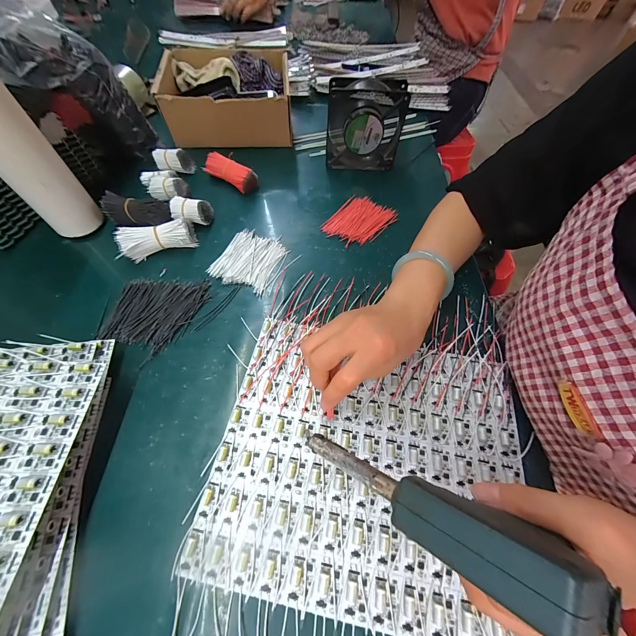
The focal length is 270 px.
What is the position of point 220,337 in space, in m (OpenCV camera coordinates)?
(-0.117, 0.023, 0.320)

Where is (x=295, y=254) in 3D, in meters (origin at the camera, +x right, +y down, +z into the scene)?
(-0.032, -0.092, 0.388)

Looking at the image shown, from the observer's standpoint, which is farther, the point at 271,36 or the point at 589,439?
the point at 271,36

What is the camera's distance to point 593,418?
0.19m

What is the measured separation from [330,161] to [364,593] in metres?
0.56

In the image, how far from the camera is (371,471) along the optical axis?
18.1 cm

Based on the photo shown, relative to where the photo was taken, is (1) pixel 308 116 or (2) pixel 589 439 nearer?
(2) pixel 589 439

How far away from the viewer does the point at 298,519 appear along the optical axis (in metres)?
0.23

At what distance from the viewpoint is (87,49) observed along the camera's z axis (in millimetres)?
335

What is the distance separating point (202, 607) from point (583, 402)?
1.062 feet

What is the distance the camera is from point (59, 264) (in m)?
0.38

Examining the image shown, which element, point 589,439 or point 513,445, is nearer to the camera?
point 589,439

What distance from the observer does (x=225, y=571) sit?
0.22 m

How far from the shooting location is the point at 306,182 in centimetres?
46.0

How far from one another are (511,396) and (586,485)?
88mm

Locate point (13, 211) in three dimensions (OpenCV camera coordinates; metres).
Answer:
(-0.403, -0.141, 0.356)

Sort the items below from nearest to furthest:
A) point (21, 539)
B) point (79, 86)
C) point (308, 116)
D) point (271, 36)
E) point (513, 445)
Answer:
point (21, 539) → point (513, 445) → point (79, 86) → point (308, 116) → point (271, 36)

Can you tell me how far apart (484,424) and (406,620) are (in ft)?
0.58

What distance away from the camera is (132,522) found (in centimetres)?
22.8

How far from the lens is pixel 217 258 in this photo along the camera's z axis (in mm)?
372

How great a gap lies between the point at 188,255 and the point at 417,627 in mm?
450

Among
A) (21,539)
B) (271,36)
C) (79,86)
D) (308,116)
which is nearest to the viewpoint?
(21,539)

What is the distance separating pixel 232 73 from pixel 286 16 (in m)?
0.70
